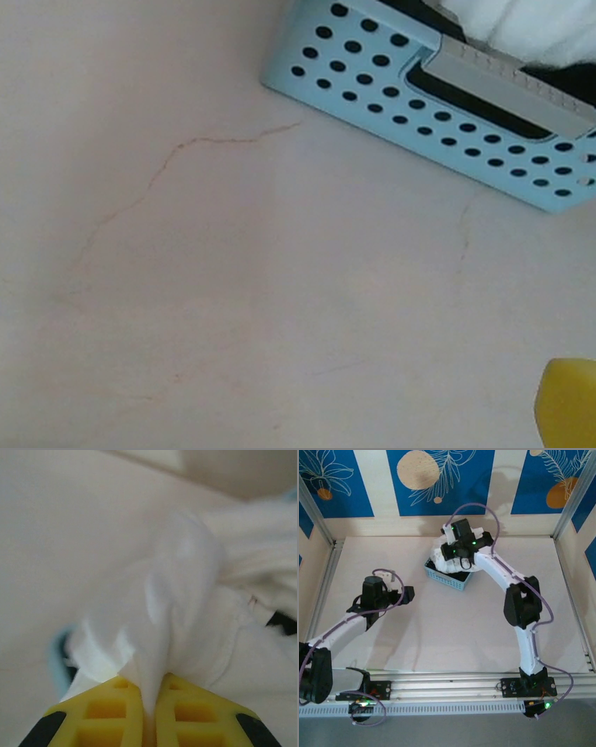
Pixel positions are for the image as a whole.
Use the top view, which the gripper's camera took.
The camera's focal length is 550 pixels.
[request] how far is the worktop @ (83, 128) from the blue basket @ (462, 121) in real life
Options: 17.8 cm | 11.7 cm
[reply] 17.8 cm
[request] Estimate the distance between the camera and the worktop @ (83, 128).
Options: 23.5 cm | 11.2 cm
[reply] 23.5 cm
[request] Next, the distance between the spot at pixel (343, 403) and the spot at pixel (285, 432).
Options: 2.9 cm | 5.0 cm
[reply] 2.9 cm
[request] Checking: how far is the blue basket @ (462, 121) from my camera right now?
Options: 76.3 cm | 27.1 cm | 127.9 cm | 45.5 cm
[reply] 27.1 cm
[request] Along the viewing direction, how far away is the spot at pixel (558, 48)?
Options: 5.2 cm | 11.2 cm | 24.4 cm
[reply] 24.4 cm
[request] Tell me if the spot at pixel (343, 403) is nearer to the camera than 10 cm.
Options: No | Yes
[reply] No
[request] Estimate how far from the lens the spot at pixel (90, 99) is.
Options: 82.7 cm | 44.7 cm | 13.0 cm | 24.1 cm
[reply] 24.1 cm
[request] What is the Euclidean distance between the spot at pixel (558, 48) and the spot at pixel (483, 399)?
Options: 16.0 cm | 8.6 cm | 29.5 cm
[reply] 16.0 cm
